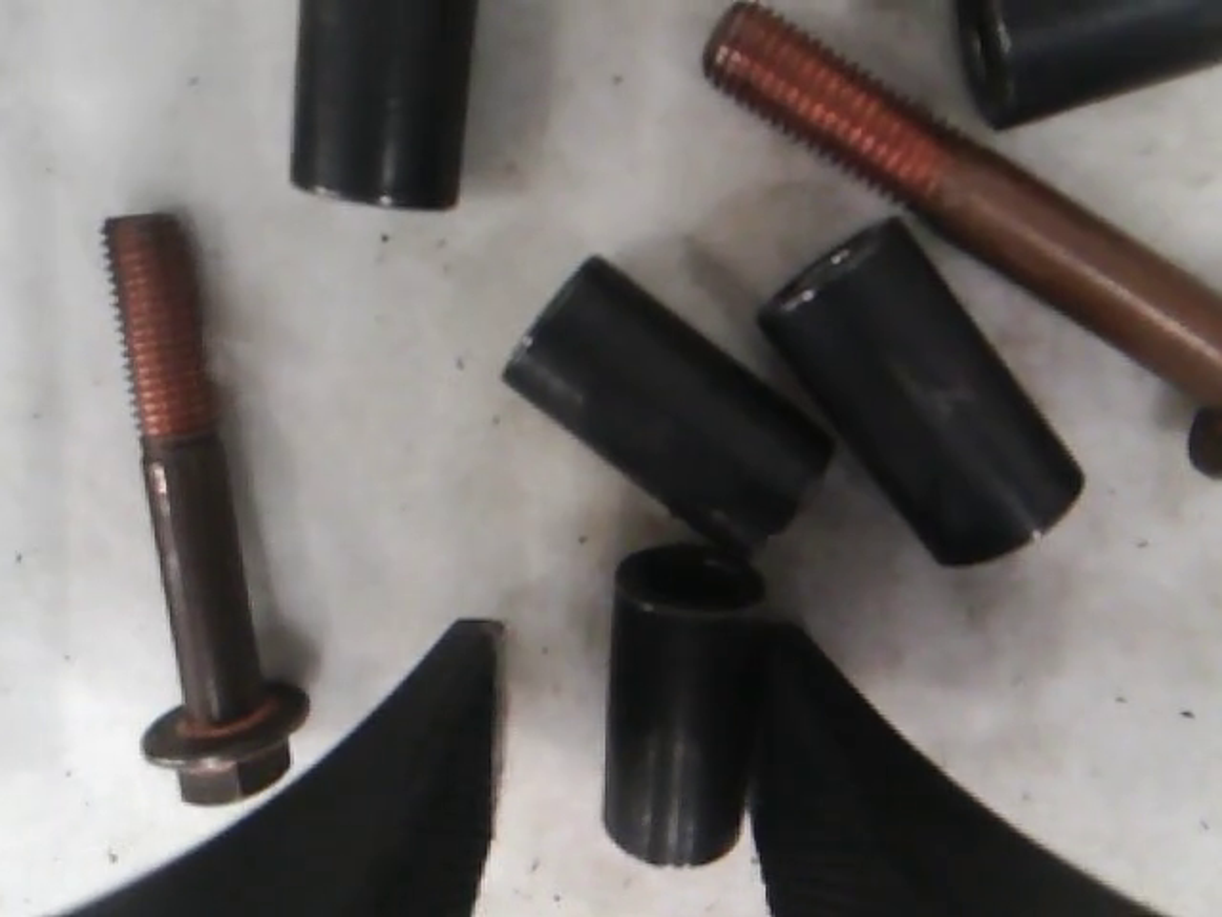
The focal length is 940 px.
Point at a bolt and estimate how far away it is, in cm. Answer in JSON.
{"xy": [193, 518], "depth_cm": 11.8}
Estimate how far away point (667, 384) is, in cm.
9.8
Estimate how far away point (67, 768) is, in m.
0.145
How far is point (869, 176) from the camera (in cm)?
9.7
